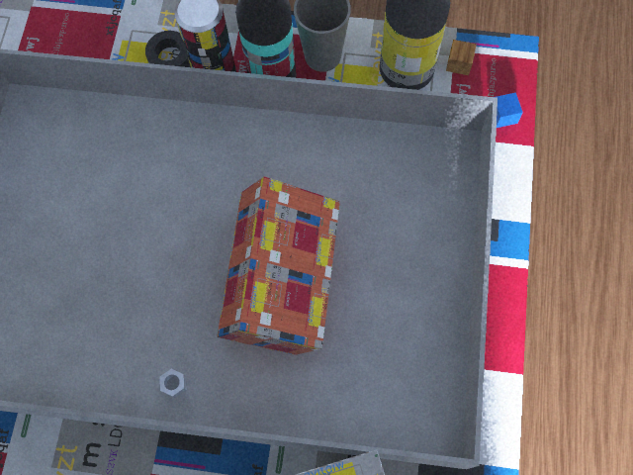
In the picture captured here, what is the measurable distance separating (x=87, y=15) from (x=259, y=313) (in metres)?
0.49

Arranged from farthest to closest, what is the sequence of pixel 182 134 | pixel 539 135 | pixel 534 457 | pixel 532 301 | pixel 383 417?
pixel 539 135
pixel 532 301
pixel 534 457
pixel 182 134
pixel 383 417

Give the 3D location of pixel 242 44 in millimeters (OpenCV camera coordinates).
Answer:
(-83, -219, 863)

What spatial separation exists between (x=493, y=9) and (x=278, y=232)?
1.15m

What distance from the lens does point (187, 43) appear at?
0.86m

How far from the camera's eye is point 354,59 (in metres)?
0.96

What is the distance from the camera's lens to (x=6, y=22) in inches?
39.07

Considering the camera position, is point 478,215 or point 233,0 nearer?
point 478,215

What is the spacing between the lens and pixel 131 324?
2.798 feet

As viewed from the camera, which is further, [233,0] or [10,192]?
[233,0]

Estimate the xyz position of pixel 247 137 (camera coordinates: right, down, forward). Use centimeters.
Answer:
(-8.4, -12.2, 92.8)

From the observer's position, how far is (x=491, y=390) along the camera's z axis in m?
0.82

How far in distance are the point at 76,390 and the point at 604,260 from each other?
1099 mm

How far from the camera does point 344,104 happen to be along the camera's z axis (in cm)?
90.5

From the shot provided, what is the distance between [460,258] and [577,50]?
40.05 inches

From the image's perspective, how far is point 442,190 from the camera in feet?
2.95

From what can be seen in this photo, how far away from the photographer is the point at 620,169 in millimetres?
1594
